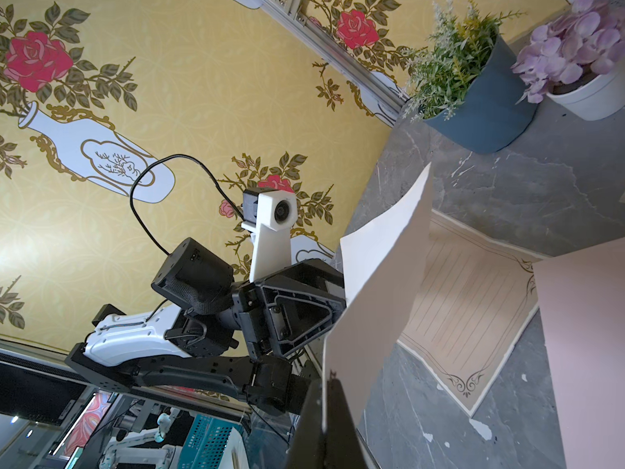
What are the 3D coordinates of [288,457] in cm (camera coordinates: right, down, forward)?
(-0.5, 4.8, 6.4)

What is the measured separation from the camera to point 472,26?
338 mm

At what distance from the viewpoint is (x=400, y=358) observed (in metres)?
0.415

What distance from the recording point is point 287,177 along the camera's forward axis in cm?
80.4

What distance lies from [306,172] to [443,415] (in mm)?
645

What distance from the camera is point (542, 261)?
11.77 inches

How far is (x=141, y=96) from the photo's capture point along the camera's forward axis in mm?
674

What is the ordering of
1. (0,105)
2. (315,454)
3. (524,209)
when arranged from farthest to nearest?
(0,105)
(524,209)
(315,454)

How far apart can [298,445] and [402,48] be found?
82.1cm

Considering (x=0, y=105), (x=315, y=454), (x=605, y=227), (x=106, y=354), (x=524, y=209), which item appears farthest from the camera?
(x=0, y=105)

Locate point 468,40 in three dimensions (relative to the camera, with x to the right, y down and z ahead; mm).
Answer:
(189, -219, 331)

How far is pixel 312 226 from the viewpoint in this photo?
0.846 metres

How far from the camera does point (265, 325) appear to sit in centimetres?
25.1

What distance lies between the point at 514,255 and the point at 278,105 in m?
0.668

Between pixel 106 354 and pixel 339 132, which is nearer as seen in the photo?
pixel 106 354

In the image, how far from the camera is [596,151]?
30.0 centimetres

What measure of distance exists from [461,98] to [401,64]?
461mm

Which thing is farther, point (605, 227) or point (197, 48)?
point (197, 48)

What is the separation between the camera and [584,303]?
252mm

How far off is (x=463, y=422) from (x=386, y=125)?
783 millimetres

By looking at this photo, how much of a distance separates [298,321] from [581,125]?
1.317 feet

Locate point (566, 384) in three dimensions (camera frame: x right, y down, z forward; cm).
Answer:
(22.7, 12.5, 23.8)
